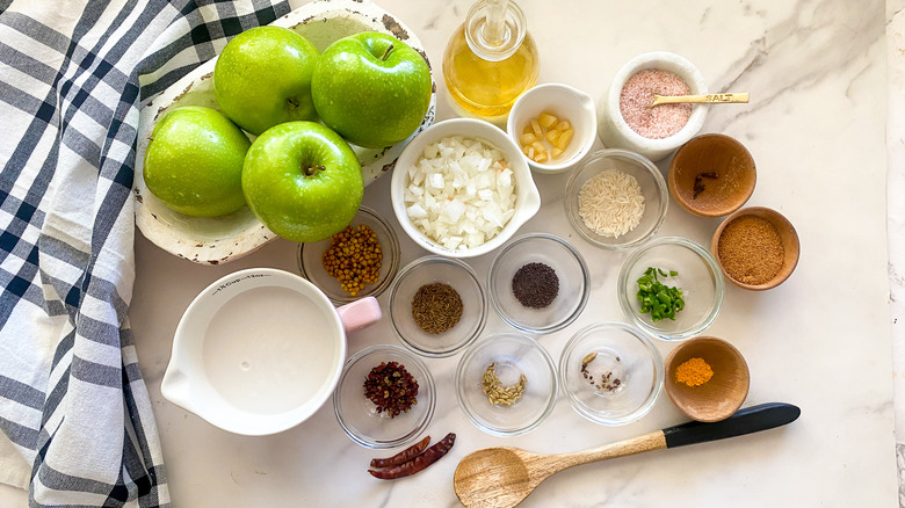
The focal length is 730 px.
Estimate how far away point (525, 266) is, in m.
0.545
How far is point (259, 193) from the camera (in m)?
0.434
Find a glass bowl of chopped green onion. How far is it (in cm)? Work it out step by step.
Pixel: (671, 288)
Endpoints: (618, 282), (722, 294)
Apparent size = √((722 - 618)² + (294 - 282)²) = 105 px
True size ≈ 7.7 cm
Distance from the camera = focal length · true size / apparent size = 730 · 7.7 / 105 = 53.5 cm
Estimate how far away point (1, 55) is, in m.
0.499
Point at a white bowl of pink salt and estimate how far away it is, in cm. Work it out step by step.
Pixel: (639, 110)
Endpoints: (608, 147), (693, 64)
Apparent size = √((693 - 608)² + (147 - 64)²) = 119 px
True size ≈ 8.3 cm
Distance from the camera = focal length · true size / apparent size = 730 · 8.3 / 119 = 50.9 cm
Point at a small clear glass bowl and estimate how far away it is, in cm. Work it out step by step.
Pixel: (508, 375)
Endpoints: (501, 333), (513, 435)
Apparent size = √((513 - 501)² + (435 - 333)²) = 103 px
True size ≈ 7.6 cm
Distance from the camera = focal length · true size / apparent size = 730 · 7.6 / 103 = 53.9 cm
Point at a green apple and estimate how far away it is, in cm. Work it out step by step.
Pixel: (302, 181)
Endpoints: (258, 138), (347, 224)
Apparent size = √((347 - 258)² + (224 - 138)²) = 124 px
True size ≈ 7.4 cm
Distance from the camera = focal length · true size / apparent size = 730 · 7.4 / 124 = 43.6 cm
